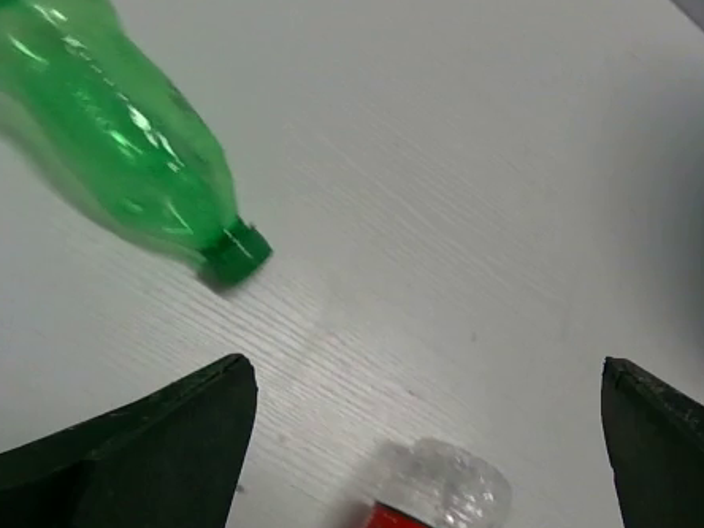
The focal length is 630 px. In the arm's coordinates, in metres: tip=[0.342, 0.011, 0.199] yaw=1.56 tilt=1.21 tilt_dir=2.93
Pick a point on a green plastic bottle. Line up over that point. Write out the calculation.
Green plastic bottle: pixel (42, 34)
Going straight down, the gripper lands at: (266, 426)
Offset right in the image ≈ -0.117 m
Offset up in the image ≈ 0.156 m
Image right, in the arm's axes = (cos(yaw), sin(yaw)) = (cos(1.56), sin(1.56)) = (0.011, 1.000)
Image up, in the arm's axes = (-sin(yaw), cos(yaw)) = (-1.000, 0.011)
Move = offset right * image right + offset up * image up = -0.117 * (0.011, 1.000) + 0.156 * (-1.000, 0.011) = (-0.157, -0.115) m
Goal = tip + move = (0.342, 0.011) + (-0.157, -0.115) = (0.185, -0.104) m
Distance to move = sqrt((-0.157)^2 + (-0.115)^2) = 0.195 m
Lined up to begin with (within 0.02 m)? 0.195 >= 0.02, so no
